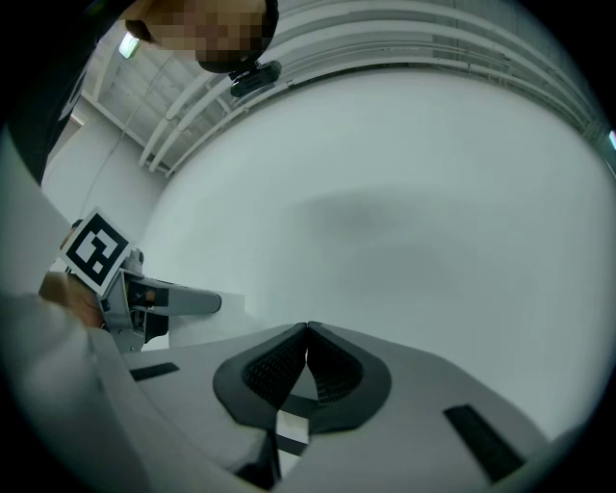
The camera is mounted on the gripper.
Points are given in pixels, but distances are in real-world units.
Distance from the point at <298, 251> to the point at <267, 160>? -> Approximately 13.6 in.
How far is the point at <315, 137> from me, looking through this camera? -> Around 14.5 in.
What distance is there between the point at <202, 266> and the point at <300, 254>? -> Best guess: 12.0 in.
